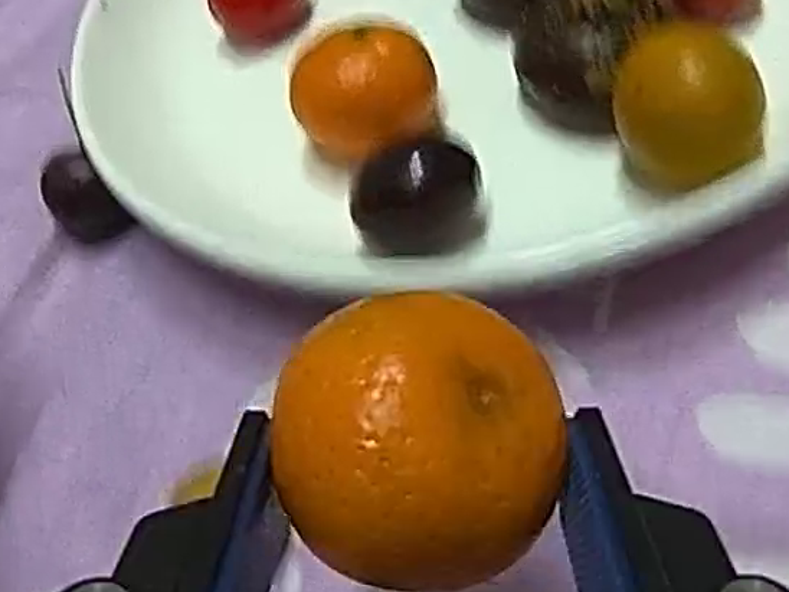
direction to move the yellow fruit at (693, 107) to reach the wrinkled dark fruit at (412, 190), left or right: left
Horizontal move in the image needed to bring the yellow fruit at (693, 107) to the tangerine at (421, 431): left.
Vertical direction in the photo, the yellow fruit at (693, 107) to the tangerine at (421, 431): down.
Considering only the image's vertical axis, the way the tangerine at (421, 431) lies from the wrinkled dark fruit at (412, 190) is down.
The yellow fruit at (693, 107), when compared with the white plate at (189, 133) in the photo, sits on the right.
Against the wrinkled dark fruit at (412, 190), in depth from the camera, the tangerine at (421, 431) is closer.
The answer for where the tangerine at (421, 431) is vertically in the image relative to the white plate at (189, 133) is down.
